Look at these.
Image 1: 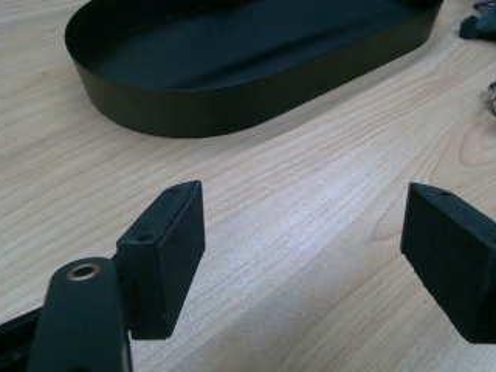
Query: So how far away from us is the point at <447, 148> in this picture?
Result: approximately 181 millimeters
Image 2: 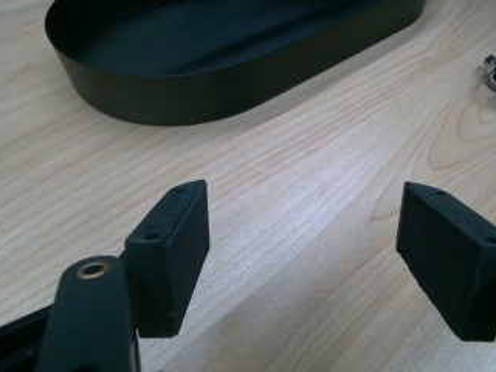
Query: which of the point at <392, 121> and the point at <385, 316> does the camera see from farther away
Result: the point at <392, 121>
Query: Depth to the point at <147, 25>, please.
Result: approximately 248 millimeters
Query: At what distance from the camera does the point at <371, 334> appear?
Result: approximately 115 millimeters
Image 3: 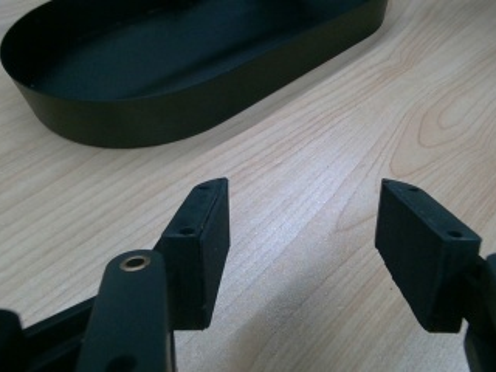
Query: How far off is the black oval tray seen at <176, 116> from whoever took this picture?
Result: approximately 176 millimeters
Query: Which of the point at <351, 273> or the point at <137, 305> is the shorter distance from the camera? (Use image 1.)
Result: the point at <137, 305>
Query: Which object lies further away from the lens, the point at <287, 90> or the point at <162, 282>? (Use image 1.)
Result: the point at <287, 90>
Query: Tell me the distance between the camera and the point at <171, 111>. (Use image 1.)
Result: approximately 174 millimeters
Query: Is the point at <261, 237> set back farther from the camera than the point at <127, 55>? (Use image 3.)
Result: no
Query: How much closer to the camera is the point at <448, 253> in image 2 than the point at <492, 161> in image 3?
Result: 93 millimeters
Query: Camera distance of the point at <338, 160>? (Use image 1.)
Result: approximately 177 millimeters
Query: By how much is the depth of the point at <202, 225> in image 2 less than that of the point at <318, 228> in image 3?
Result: 51 millimeters
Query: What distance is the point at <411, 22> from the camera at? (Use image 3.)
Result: approximately 265 millimeters
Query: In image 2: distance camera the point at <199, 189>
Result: approximately 96 millimeters
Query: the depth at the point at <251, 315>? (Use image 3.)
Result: approximately 126 millimeters
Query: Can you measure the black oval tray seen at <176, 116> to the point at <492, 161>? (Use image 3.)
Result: approximately 166 millimeters
